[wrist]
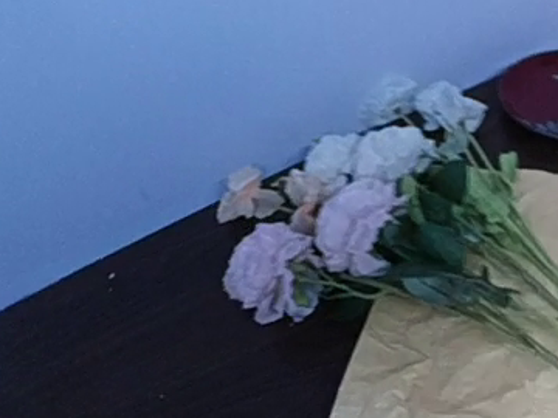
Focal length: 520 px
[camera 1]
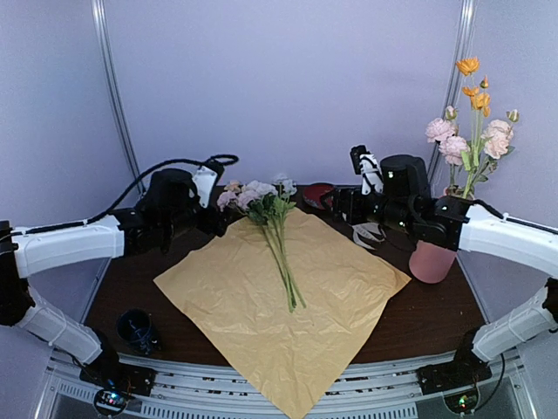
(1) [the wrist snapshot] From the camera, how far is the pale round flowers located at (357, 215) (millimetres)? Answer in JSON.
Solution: {"value_mm": 359}
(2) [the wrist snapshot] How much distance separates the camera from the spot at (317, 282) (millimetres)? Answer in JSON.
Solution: {"value_mm": 378}
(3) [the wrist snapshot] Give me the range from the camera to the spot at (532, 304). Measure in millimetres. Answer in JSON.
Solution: {"value_mm": 333}
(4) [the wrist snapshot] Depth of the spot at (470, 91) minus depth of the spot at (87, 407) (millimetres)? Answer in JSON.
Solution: {"value_mm": 111}
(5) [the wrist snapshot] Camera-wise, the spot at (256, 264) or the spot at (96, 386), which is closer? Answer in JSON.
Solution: {"value": "spot at (256, 264)"}
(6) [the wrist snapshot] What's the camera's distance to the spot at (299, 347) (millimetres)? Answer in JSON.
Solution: {"value_mm": 385}
